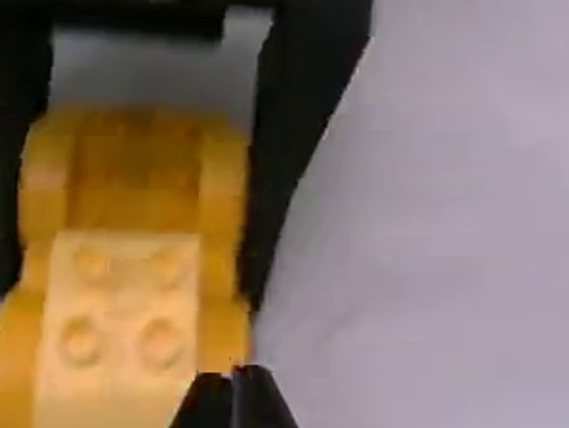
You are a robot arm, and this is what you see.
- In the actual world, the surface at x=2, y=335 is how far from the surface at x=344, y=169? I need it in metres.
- roughly 0.112 m
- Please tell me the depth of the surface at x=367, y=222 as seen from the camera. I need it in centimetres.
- roughly 21.9 cm
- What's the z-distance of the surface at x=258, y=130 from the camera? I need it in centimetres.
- roughly 17.0 cm
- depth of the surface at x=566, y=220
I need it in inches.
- roughly 9.0 in
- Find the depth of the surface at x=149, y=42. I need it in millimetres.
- roughly 242 mm
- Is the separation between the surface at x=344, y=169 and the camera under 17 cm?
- no
